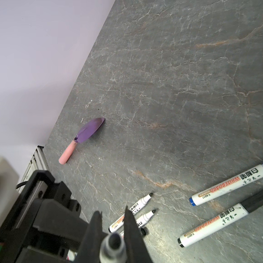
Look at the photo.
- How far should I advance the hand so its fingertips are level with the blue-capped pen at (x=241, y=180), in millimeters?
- about 92 mm
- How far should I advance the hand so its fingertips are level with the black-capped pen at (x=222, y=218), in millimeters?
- about 73 mm
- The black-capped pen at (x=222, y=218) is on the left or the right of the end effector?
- right
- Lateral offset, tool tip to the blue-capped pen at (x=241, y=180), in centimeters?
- 17.4 cm right
